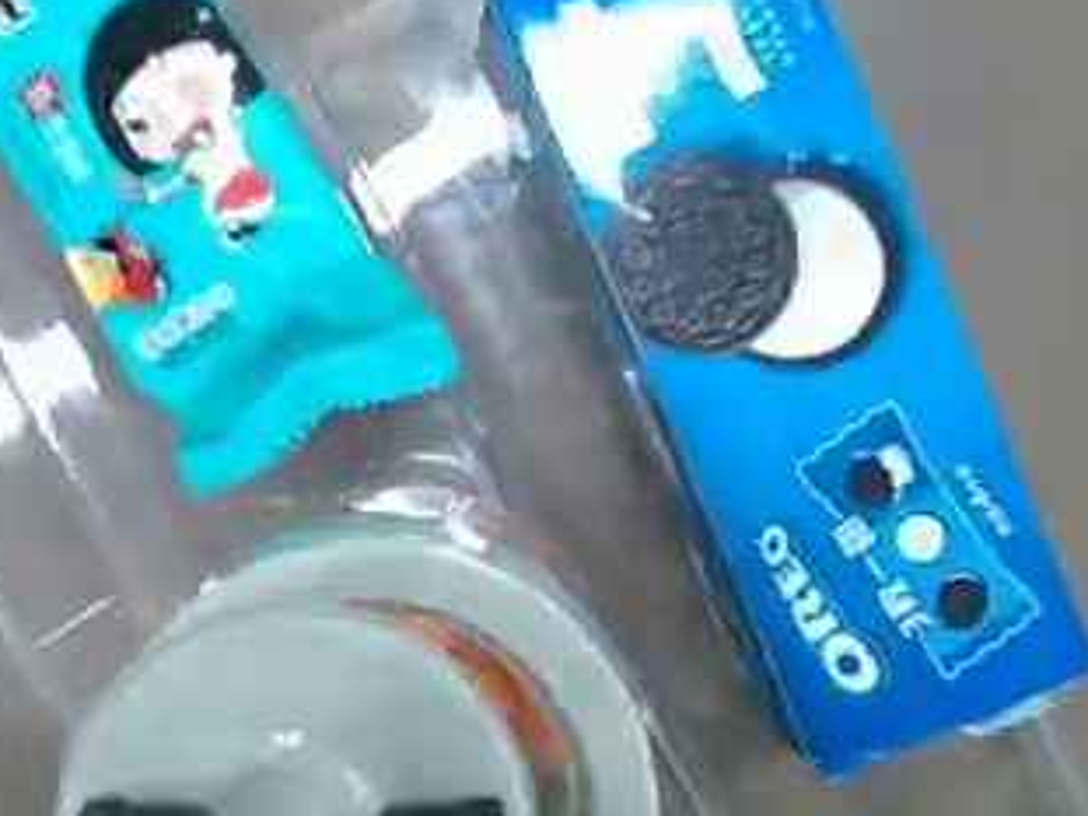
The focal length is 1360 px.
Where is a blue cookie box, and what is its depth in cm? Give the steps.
Location: (907, 604)
Endpoints: (646, 389), (936, 267)
Span in the image = sqrt((936 - 646)**2 + (389 - 267)**2) = 315 px
Real span ~ 6.2 cm
Distance from the camera = focal length * real span / span in the image = 1360 * 6.2 / 315 = 26.8 cm
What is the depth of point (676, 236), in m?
0.268
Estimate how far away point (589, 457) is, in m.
0.354
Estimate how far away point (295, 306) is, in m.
0.234
